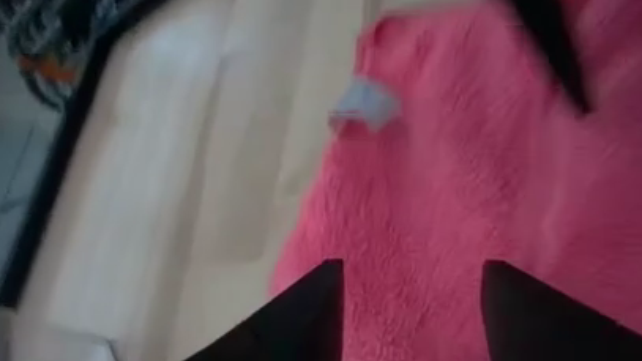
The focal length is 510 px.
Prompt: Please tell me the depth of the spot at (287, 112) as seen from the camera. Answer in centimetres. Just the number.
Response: 27.1

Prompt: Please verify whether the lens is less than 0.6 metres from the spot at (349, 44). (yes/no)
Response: Yes

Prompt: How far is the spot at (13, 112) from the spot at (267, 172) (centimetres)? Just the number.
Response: 452.8

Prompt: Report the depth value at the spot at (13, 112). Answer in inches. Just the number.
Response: 162.9

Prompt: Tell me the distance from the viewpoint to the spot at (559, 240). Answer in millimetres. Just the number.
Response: 124

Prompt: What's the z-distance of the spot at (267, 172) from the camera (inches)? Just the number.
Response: 10.4

